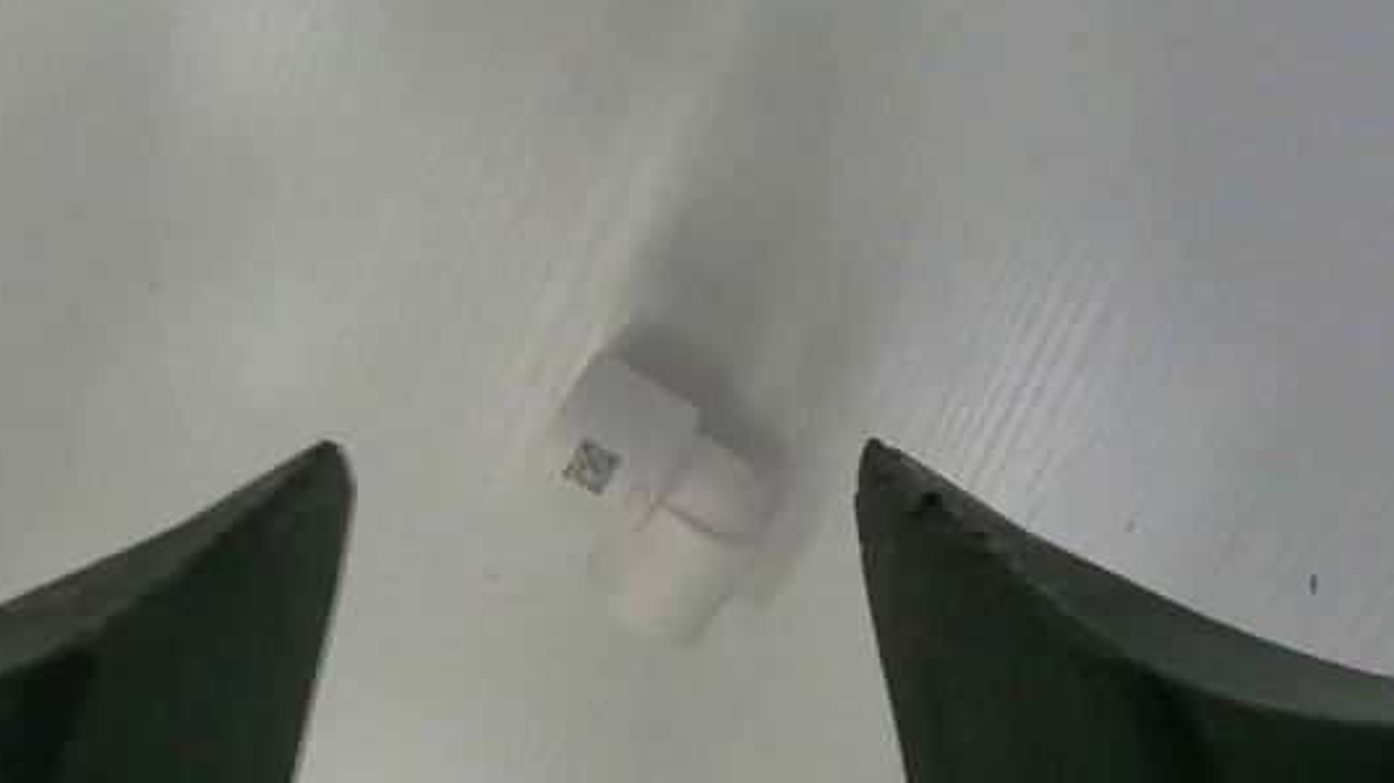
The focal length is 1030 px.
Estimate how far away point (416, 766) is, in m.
0.29
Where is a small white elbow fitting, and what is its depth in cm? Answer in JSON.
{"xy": [677, 507], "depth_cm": 23.3}
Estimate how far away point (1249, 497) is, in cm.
23.5
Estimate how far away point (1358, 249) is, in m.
0.22
